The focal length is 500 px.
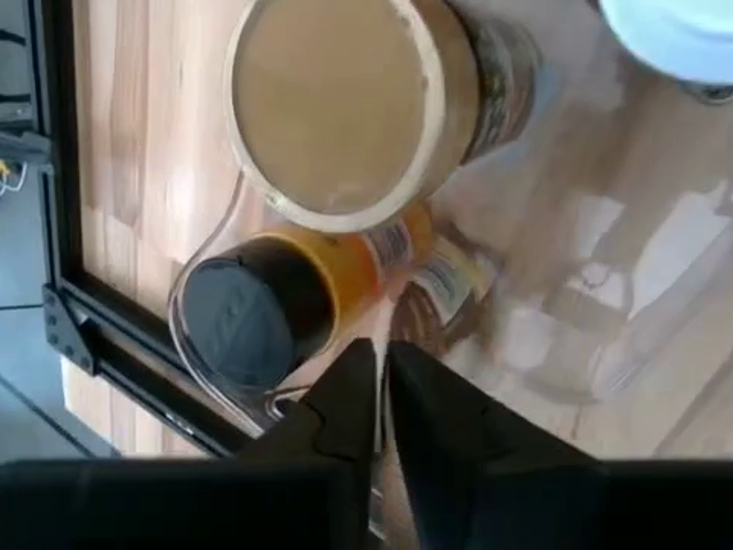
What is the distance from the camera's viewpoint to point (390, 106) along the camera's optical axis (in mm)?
106

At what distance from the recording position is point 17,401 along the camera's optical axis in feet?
8.658

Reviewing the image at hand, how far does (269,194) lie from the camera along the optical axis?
0.126 metres

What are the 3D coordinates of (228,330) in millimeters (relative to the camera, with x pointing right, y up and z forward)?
(-44, -17, 153)

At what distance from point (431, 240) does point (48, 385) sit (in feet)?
9.169

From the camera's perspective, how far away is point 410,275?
0.203 m

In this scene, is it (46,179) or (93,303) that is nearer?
(46,179)

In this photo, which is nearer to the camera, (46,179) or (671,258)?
(671,258)

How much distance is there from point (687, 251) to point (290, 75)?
16.3cm

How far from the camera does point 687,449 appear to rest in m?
0.215

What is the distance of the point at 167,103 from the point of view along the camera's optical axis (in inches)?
11.25

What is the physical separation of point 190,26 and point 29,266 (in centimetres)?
229.3

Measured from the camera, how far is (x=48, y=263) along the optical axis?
368 mm

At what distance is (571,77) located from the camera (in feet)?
0.619

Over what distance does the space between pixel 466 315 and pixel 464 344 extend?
18mm

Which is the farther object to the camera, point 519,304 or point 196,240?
point 196,240

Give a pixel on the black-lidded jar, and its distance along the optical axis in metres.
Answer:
(258, 306), 0.143 metres

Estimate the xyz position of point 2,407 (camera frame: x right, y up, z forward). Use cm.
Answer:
(-215.7, -78.2, 277.1)

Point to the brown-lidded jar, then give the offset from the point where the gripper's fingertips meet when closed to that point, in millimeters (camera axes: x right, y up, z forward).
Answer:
(335, 113), offset (-11, 57, 2)
